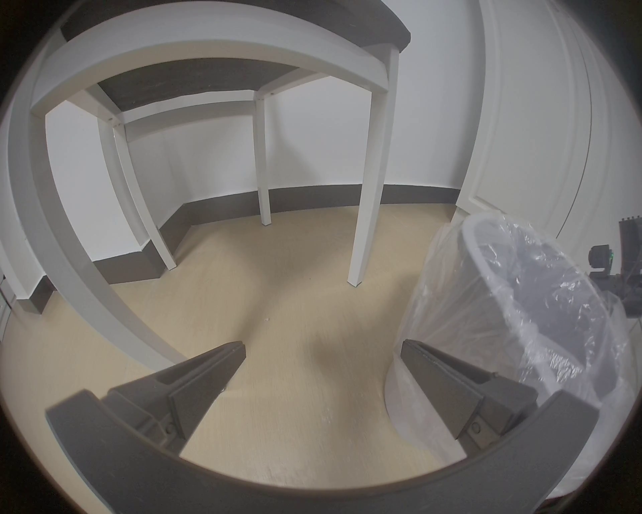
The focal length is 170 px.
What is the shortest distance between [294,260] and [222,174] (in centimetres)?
40.0

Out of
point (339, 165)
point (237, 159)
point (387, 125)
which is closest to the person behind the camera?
point (387, 125)

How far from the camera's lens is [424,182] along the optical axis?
0.724 meters

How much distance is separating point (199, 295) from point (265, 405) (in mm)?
268

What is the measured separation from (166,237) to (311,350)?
0.509 metres

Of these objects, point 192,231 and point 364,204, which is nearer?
point 364,204

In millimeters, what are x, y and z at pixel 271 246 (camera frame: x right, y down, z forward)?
(-138, -31, 478)

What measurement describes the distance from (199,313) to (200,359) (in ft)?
1.032

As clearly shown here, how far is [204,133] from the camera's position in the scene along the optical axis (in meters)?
0.407

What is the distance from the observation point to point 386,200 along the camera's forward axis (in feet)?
2.417

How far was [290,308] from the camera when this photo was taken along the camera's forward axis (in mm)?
324

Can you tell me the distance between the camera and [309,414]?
0.185m

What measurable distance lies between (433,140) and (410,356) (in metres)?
0.901

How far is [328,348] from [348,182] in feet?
1.958

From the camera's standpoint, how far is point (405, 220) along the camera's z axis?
0.633 meters

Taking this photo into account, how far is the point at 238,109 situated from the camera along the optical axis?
0.318m

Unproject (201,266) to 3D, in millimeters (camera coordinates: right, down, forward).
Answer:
(-316, 25, 404)

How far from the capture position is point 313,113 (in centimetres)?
46.3

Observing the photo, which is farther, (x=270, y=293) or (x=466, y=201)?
(x=466, y=201)

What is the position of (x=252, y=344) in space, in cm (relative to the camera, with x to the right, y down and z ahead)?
(-11.4, 14.8, 26.3)

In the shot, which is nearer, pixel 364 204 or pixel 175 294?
pixel 364 204

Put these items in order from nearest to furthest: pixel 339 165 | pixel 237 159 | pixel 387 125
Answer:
pixel 387 125
pixel 237 159
pixel 339 165

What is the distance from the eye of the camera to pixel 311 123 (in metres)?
0.482
